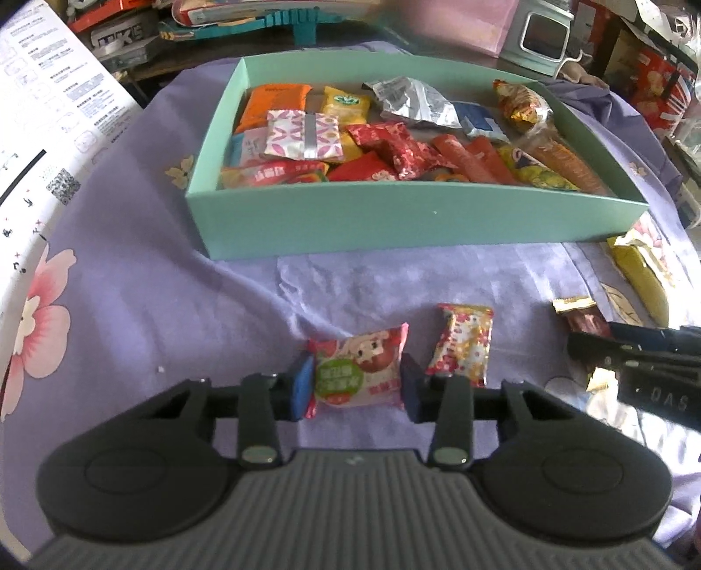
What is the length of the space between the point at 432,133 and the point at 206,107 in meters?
0.254

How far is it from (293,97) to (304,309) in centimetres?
22.4

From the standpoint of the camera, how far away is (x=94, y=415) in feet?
0.457

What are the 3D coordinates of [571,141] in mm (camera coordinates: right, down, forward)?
(261, -168, 299)

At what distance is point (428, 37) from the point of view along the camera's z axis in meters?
0.452

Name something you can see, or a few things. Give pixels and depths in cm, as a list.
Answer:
- purple floral cloth [132, 281]: 18.8 cm
- mint-green box [394, 219]: 19.4 cm
- red-and-gold floral candy [462, 344]: 17.2 cm
- pink-and-white candy packet [358, 371]: 14.2 cm

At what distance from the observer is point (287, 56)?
28.9 cm

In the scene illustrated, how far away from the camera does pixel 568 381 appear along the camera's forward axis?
0.572 feet

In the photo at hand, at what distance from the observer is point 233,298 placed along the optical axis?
0.187 meters

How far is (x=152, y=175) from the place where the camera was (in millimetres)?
241

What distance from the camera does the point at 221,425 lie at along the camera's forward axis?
149mm

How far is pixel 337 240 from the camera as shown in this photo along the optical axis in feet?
0.669

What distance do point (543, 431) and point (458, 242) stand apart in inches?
6.88

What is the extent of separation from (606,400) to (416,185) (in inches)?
7.75

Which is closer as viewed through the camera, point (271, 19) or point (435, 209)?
point (435, 209)

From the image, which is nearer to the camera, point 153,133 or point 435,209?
point 435,209

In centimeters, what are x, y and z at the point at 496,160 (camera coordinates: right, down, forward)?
(13.2, -11.2, 26.7)

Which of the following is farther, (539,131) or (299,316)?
(539,131)
